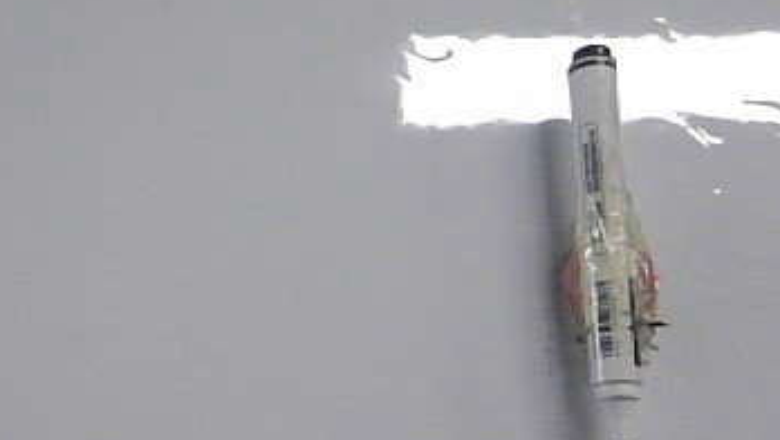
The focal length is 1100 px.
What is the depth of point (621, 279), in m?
0.333
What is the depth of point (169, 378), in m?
0.345
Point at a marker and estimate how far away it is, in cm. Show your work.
Pixel: (610, 281)
Opposite edges: (567, 267), (648, 251)
Size in pixels = √((648 − 567)² + (267 − 251)²) = 83 px
True size ≈ 2.5 cm
Depth = focal length × true size / size in pixels = 1100 × 2.5 / 83 = 33.1 cm
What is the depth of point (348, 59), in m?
0.386
